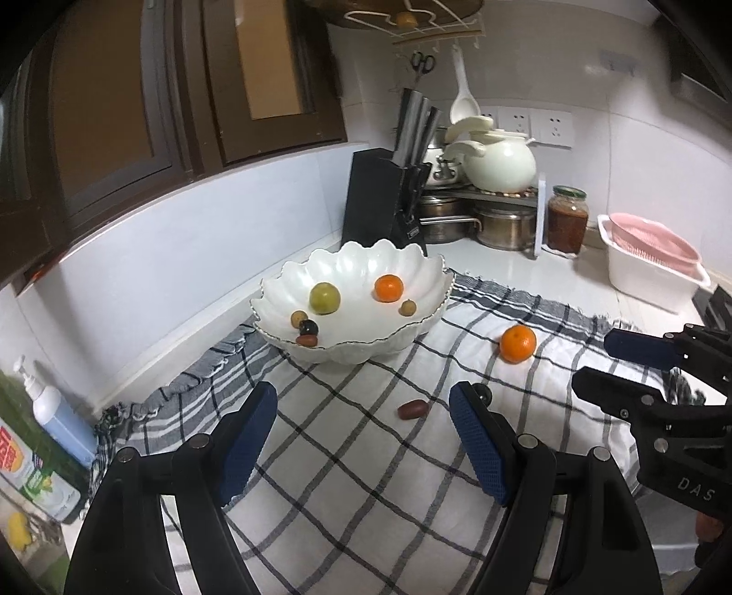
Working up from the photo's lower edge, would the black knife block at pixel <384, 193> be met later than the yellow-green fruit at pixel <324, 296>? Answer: yes
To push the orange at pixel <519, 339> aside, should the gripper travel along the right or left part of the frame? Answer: right
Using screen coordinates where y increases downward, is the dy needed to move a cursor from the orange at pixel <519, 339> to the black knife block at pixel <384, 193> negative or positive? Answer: negative
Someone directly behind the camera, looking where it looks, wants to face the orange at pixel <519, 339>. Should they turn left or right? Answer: right
